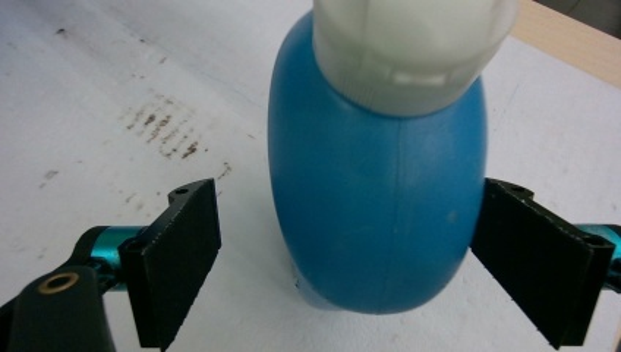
<question>Measure how far the spot at x=393, y=201 and the blue bottle at x=374, y=213 are from each other.</question>
<answer>0.016 m</answer>
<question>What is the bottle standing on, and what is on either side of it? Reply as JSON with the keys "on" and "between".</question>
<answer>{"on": "white surface", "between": "two black gripper pads"}</answer>
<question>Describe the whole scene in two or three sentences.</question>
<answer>A blue bottle with a whitish cap stands on a white surface with some dark smudges on it. Black gripper pads are on either side of the bottle, with shiny teal parts behind them.</answer>
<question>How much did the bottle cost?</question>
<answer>Can't tell from the photo.</answer>
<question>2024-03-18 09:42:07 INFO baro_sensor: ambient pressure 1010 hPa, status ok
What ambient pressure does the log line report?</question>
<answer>The log line reports an ambient pressure of 1010 hPa.</answer>
